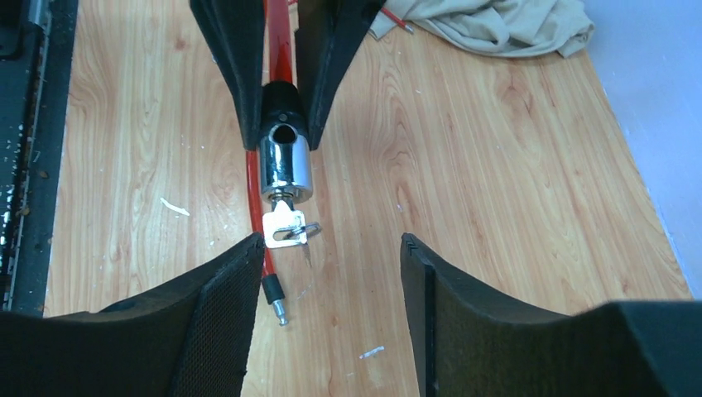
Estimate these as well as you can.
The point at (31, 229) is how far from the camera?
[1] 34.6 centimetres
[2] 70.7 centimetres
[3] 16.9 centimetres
[1] 34.6 centimetres
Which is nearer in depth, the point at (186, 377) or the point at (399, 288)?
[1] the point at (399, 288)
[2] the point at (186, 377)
[2] the point at (186, 377)
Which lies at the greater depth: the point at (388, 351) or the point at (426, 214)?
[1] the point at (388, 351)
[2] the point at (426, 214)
[2] the point at (426, 214)
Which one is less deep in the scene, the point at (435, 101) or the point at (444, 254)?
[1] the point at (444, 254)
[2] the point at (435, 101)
[1] the point at (444, 254)
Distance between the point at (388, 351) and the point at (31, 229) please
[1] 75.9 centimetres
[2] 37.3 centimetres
[2] 37.3 centimetres
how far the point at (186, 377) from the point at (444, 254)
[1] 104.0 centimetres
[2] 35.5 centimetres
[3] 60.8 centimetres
[2] 35.5 centimetres
